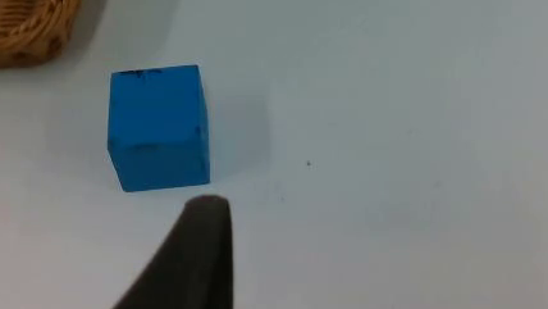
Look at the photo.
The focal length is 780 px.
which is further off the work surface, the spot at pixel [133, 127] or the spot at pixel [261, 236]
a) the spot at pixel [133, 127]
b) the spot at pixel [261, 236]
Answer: a
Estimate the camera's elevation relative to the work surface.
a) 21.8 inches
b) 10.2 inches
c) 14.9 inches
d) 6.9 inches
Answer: c
